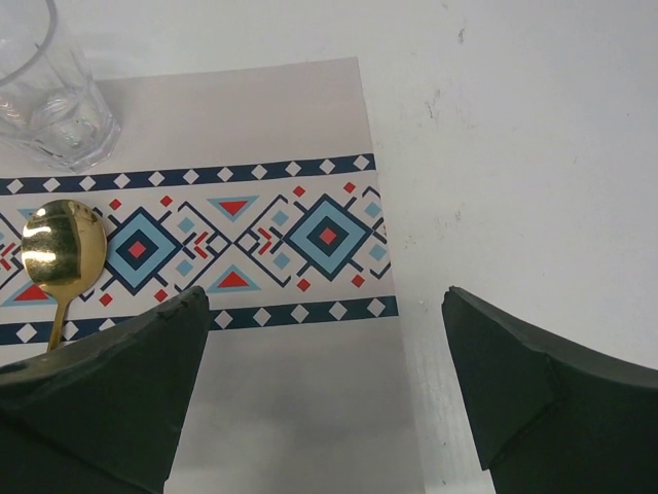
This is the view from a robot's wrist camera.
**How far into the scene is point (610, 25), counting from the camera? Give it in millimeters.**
Approx. 256 millimeters.

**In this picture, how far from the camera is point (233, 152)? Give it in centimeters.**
Approx. 22.0 centimeters.

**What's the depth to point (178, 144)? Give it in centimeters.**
Approx. 22.1 centimeters.

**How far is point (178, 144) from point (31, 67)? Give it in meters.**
Approx. 0.077 meters.

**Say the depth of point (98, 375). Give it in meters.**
Approx. 0.078 meters.

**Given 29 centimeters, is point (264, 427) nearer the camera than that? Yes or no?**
Yes.

